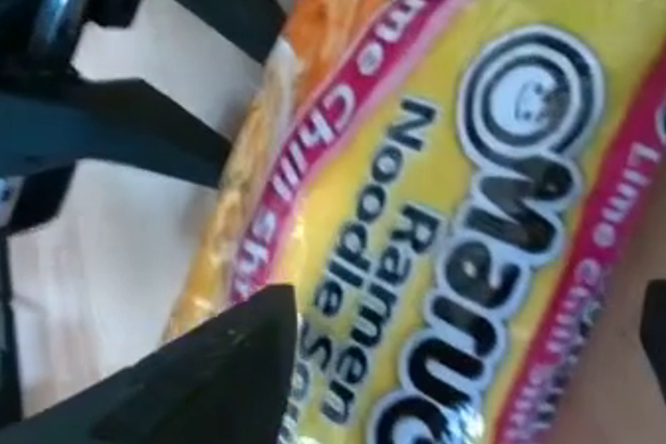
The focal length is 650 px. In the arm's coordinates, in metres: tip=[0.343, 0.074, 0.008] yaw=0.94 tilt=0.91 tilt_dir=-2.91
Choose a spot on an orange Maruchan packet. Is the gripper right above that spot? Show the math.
Orange Maruchan packet: at (456, 131)
Where the gripper would land: (485, 306)
Gap right in the picture ≈ 0.009 m (measured parallel to the ground, though from here the point appears left of the landing spot)
Gap up in the picture ≈ 0.025 m
Picture right, in the arm's axes = (cos(yaw), sin(yaw)) = (cos(0.94), sin(0.94)) = (0.590, 0.808)
Picture up, in the arm's axes = (-sin(yaw), cos(yaw)) = (-0.808, 0.590)
Move = gap right × picture right + gap up × picture up = 0.009 × (0.590, 0.808) + 0.025 × (-0.808, 0.590) = (-0.015, 0.022) m
New position = tip + move = (0.343, 0.074) + (-0.015, 0.022) = (0.328, 0.096) m
Distance to move = √((-0.015)² + 0.022²) = 0.027 m
Lined up (within 0.02 m)? 0.027 ≥ 0.02, so no
